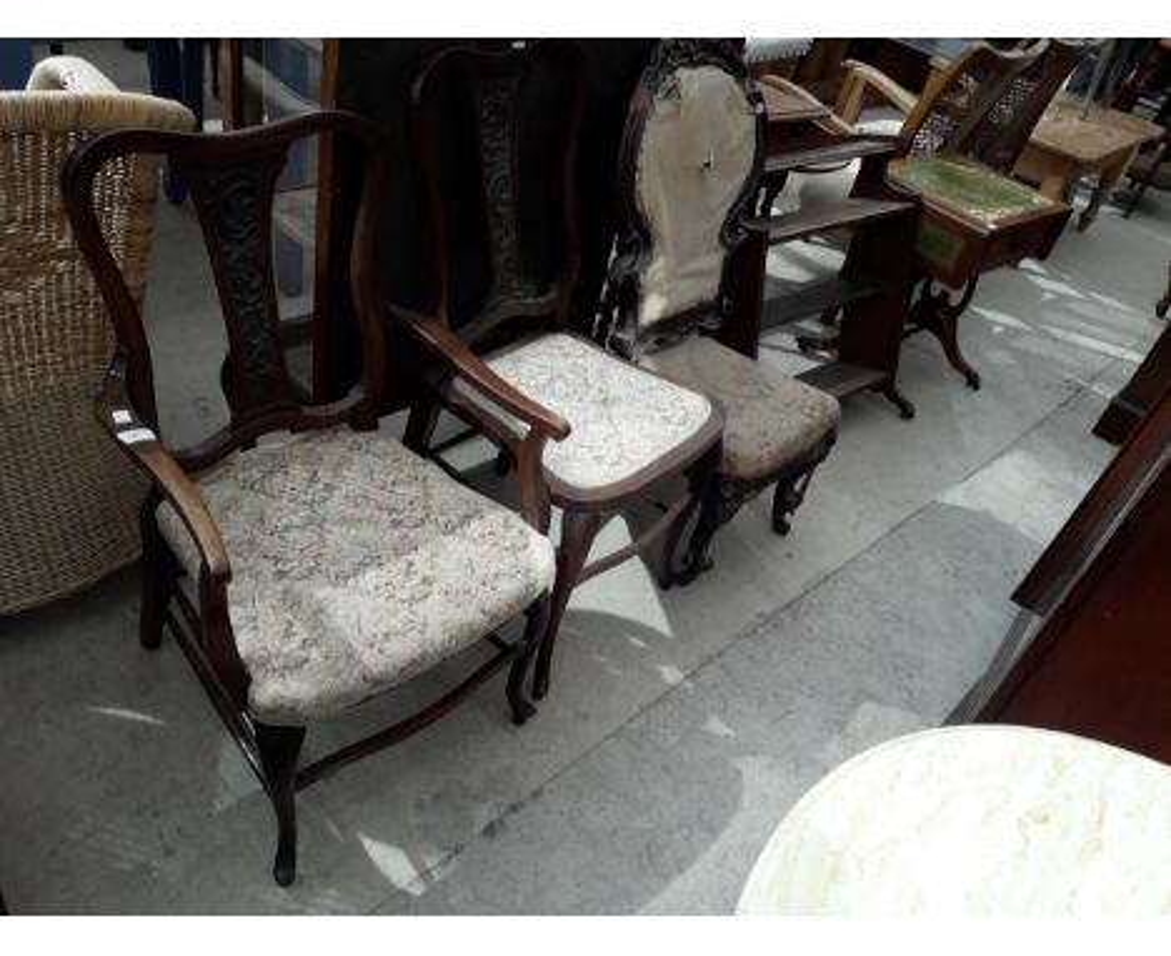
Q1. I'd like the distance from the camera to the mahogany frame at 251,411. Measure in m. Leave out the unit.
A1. 1.881

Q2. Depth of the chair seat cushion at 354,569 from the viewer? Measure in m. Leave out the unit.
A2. 1.768

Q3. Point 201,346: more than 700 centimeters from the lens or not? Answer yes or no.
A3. no

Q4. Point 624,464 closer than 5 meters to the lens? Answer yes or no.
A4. yes

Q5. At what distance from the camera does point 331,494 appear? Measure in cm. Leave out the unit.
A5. 187.3

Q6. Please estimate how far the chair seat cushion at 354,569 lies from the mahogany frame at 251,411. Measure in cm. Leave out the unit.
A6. 29.6

